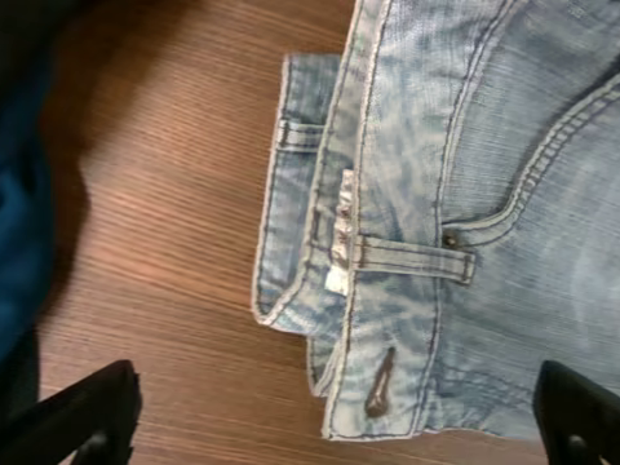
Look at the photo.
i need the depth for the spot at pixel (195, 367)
7.9in

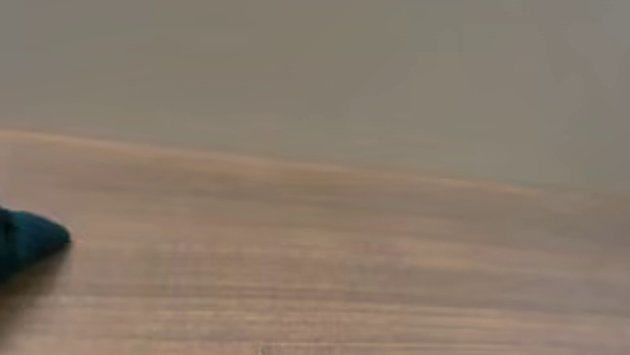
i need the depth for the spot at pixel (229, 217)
20.3in

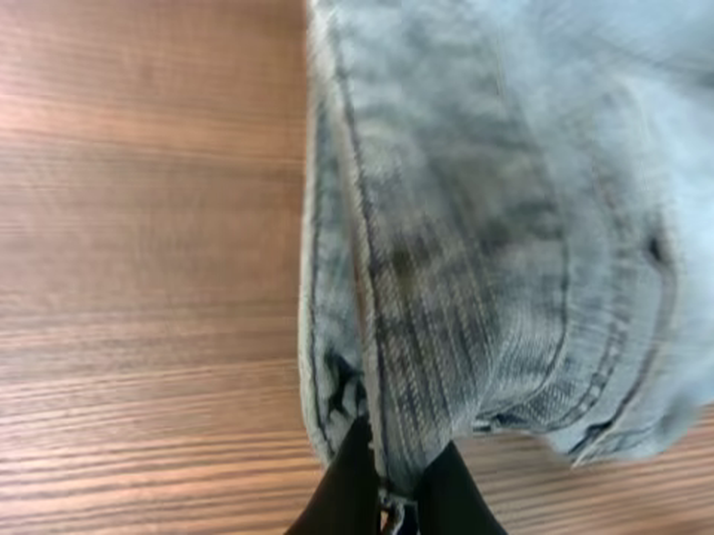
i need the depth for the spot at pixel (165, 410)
8.2in

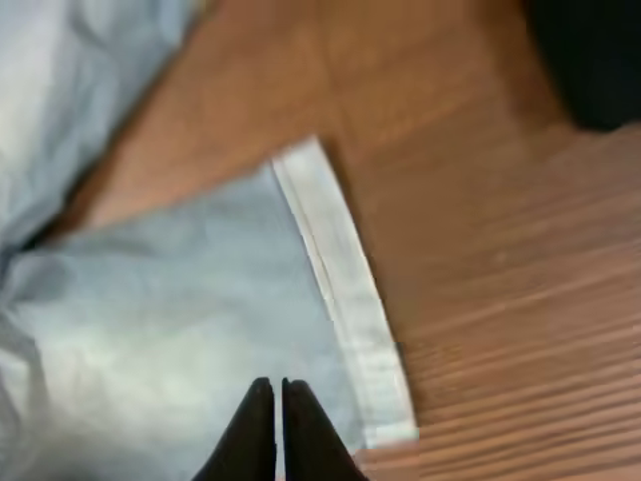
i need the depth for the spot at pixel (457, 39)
10.9in

